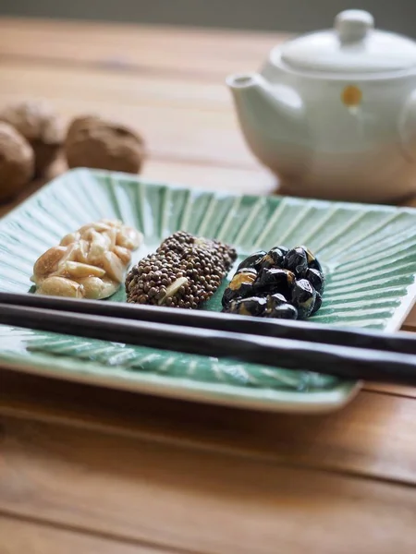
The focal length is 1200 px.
the teapot spout at column 271, row 121 major axis length	57 mm.
the teapot knob physical width	19 mm.
the teapot knob range from camera	598 mm.
the teapot spout at column 271, row 121 distance from lens	608 mm.
